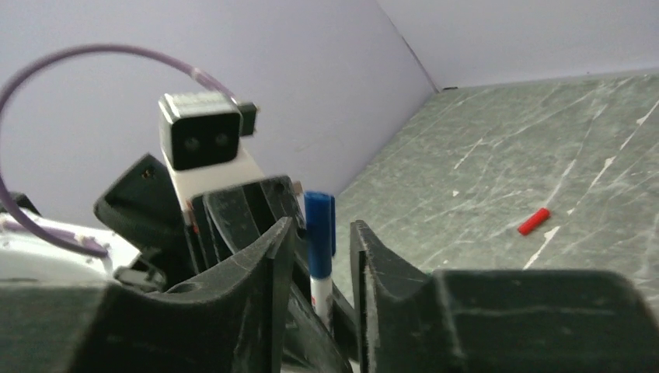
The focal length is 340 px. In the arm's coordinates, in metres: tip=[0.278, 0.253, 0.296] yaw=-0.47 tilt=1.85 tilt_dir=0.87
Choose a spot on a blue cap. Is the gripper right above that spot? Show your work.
Blue cap: at (319, 233)
Where the gripper would land: (322, 227)
Gap right in the image ≈ -0.002 m
Gap up in the image ≈ -0.002 m
Image right, in the arm's axes = (cos(yaw), sin(yaw)) = (cos(-0.47), sin(-0.47)) = (0.892, -0.453)
Image up, in the arm's axes = (-sin(yaw), cos(yaw)) = (0.453, 0.892)
Move = gap right × image right + gap up × image up = -0.002 × (0.892, -0.453) + (-0.002) × (0.453, 0.892) = (-0.003, -0.001) m
New position = tip + move = (0.278, 0.253) + (-0.003, -0.001) = (0.275, 0.252) m
Distance to move = √((-0.003)² + (-0.001)²) = 0.003 m
Lined up (within 0.02 m)? 0.003 < 0.02, so yes
